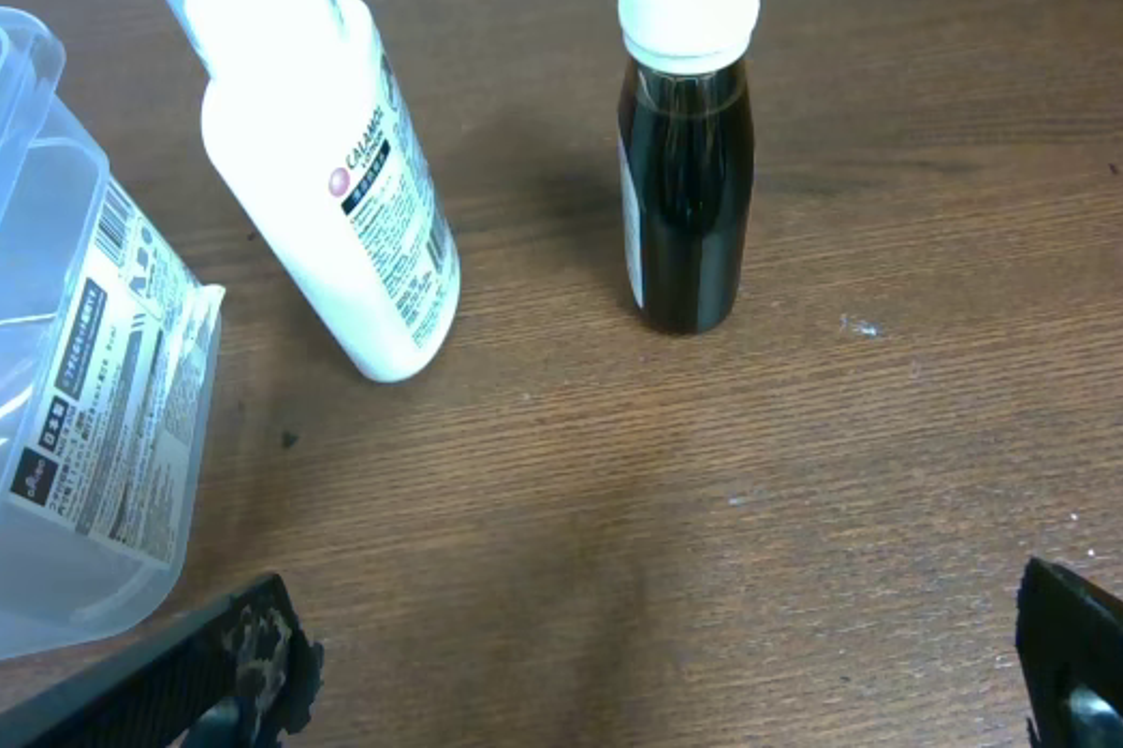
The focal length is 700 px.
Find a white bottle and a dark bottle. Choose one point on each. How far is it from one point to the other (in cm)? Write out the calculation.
White bottle: pixel (312, 145), depth ≈ 14.6 cm
Dark bottle: pixel (688, 13), depth ≈ 14.1 cm
Offset in the image plane ≈ 8.3 cm
Depth offset = 14.6 - 14.1 = 0.5 cm
Distance = √(offset in the image plane² + depth offset²) = √(8.3² + 0.5²) = 8.3 cm
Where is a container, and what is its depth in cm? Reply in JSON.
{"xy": [82, 314], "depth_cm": 15.5}
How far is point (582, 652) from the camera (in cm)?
17.8
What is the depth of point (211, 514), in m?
0.201
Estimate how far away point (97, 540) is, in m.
0.160
